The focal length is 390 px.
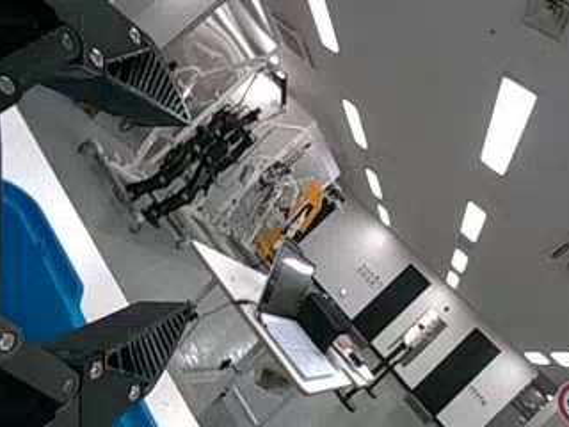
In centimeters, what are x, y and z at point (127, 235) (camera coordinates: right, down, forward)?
(-112.5, 16.0, 292.0)

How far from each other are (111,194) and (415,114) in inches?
123.11

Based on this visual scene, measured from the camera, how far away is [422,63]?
334.6 cm

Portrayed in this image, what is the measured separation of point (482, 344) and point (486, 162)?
5907mm

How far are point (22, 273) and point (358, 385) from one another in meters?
1.435

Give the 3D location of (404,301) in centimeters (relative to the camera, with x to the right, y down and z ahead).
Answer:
(261.6, 191.1, 815.5)

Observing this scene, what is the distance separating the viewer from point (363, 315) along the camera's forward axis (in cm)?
812.2

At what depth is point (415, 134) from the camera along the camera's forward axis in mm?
4500

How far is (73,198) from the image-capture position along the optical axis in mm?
2734

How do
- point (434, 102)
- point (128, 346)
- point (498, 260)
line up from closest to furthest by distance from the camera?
point (128, 346)
point (434, 102)
point (498, 260)

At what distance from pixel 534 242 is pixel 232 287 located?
407.1 centimetres

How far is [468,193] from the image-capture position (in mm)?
4461

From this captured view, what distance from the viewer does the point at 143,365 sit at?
150mm

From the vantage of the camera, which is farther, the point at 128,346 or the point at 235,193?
the point at 235,193

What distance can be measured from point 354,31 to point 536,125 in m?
2.090

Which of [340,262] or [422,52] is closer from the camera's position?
[422,52]

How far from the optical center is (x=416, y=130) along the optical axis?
4390mm

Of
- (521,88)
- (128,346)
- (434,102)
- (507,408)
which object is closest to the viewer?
(128,346)

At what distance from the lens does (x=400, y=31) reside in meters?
3.253

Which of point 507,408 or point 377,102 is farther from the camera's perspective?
point 507,408

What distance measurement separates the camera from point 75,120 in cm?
404.2

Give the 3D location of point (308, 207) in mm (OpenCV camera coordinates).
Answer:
(451, -113, 6916)

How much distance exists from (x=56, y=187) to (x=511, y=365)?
933.0cm
